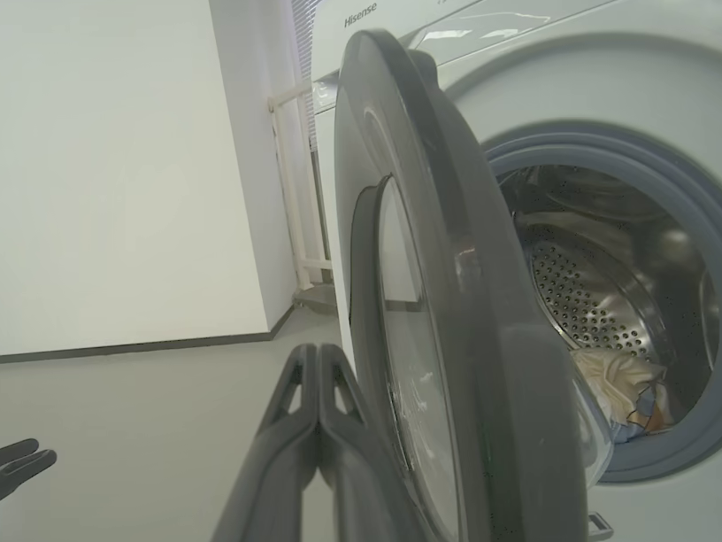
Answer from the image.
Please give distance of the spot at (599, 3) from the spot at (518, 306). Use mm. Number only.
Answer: 316
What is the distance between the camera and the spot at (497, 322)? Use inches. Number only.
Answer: 6.0
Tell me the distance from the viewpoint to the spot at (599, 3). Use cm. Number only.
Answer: 36.3
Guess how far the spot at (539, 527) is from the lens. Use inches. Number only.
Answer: 5.5
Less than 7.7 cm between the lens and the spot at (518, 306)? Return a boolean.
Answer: False
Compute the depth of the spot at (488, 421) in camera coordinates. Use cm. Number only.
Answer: 14.5
